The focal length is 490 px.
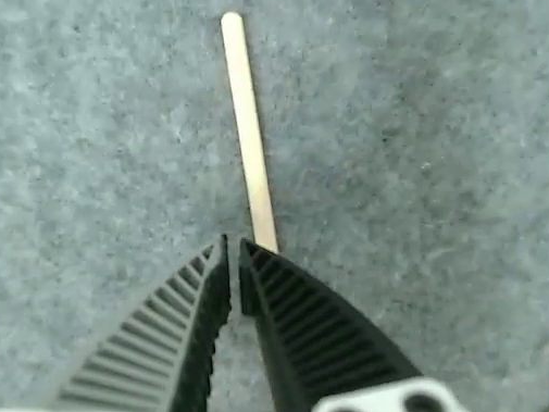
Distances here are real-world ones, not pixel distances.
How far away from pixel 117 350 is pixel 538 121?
0.453 ft

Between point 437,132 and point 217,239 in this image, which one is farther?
point 437,132

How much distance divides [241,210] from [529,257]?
0.093m

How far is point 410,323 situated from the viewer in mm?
149

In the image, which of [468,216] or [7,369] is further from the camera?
[468,216]

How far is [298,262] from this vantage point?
0.142m

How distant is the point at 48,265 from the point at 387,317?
0.315 feet

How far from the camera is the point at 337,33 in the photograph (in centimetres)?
14.0

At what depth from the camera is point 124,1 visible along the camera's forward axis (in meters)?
0.129

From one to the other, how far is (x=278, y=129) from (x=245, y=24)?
0.030 meters

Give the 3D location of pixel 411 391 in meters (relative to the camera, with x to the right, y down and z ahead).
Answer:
(0.021, 0.028, 0.076)

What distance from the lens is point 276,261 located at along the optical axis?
0.118 meters

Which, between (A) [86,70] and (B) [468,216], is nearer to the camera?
(A) [86,70]

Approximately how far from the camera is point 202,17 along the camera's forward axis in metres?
0.132

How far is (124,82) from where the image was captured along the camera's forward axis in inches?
5.12

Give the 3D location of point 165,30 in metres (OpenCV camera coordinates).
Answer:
(-0.029, -0.047, 0.131)

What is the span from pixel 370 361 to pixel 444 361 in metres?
0.077

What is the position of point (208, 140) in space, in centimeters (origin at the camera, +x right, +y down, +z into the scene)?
(-1.8, -1.8, 13.5)

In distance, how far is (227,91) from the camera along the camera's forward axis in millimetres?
135

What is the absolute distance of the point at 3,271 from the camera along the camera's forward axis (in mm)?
128

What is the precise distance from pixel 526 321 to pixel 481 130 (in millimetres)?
62
